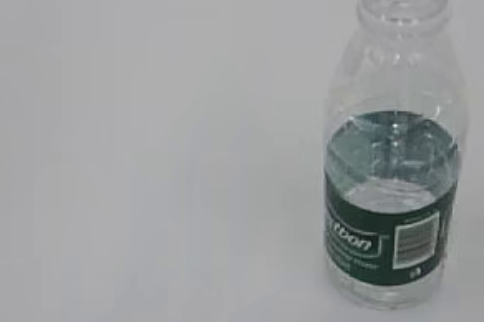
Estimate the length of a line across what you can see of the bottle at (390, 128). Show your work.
True size ≈ 5.7 cm
Endpoints: (323, 126), (466, 131)
Size in pixels = √((466 − 323)² + (131 − 126)²) = 143 px
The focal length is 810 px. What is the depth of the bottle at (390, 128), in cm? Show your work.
Distance from the camera = focal length × true size ÷ size in pixels = 810 × 5.7 ÷ 143 = 32.3 cm
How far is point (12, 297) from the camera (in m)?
0.413
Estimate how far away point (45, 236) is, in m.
0.439
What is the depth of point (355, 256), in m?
0.365
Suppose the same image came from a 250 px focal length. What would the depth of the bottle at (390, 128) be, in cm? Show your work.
Distance from the camera = focal length × true size ÷ size in pixels = 250 × 5.7 ÷ 143 = 10.0 cm
